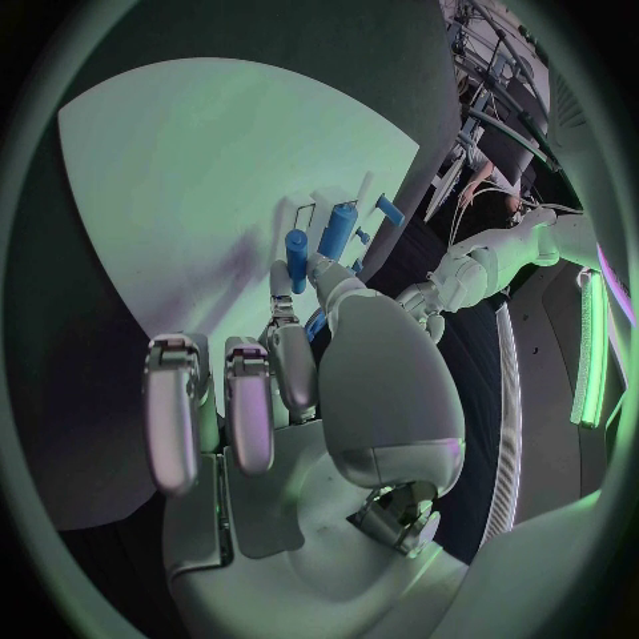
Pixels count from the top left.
Input: Determine the distance from the spot at pixel 254,282 to the spot at pixel 326,232.
A) 167 mm
B) 74 mm
C) 111 mm
D) 252 mm
Output: B
Input: From the camera, how far is the spot at pixel 459,294?
A) 294 mm
B) 163 mm
Output: A
Input: The spot at pixel 220,205 closer than the spot at pixel 380,172?
A) Yes
B) No
Output: A
Input: How far off is the spot at pixel 256,139 from the spot at pixel 220,205?
A) 54 mm
B) 36 mm
Output: B
Input: How much is the distance from the spot at pixel 304,133 to the spot at pixel 459,294?
A) 173 mm
B) 790 mm
C) 370 mm
D) 1685 mm
Output: C
